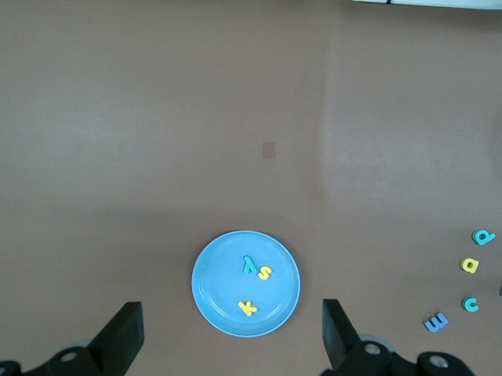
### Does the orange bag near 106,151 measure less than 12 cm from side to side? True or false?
orange bag not found

